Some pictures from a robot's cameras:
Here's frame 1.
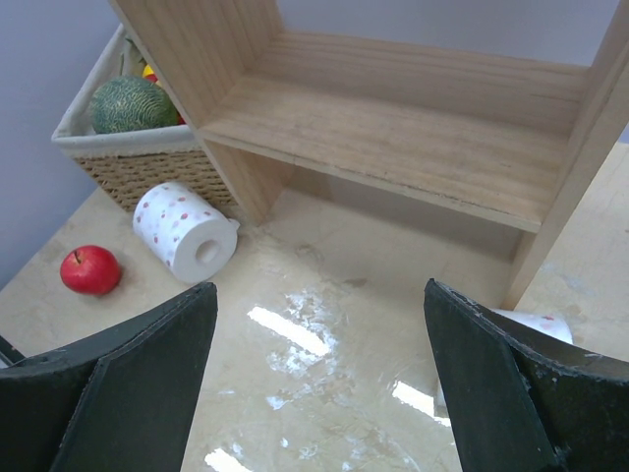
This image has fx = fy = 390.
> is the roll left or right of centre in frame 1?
Left
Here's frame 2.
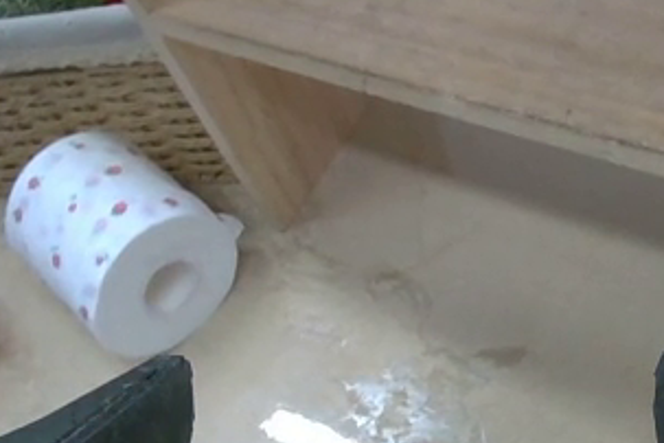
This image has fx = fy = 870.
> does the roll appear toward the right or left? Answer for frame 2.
Left
